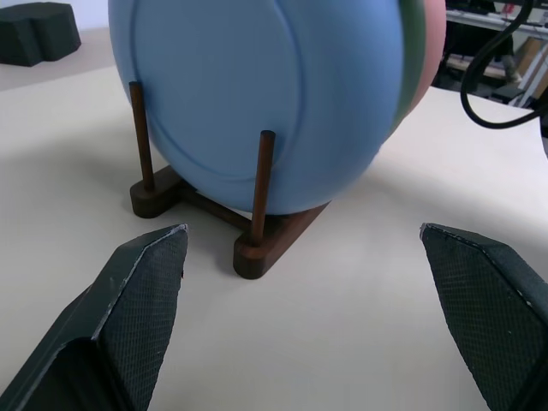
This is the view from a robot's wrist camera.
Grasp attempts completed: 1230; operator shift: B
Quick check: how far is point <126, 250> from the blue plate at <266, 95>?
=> roughly 10.9 centimeters
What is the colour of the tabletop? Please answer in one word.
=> White
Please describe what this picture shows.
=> The picture shows a robot gripper's two dark fingers above a pale table, facing a dark brown wooden rack that holds blue, green and pink plates upright.
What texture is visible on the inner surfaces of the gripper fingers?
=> A fine, grid-like texture
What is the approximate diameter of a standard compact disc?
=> A standard compact disc is approximately 12 centimetres in diameter.
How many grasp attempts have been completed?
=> A total of 1230 grasp attempts have been completed.
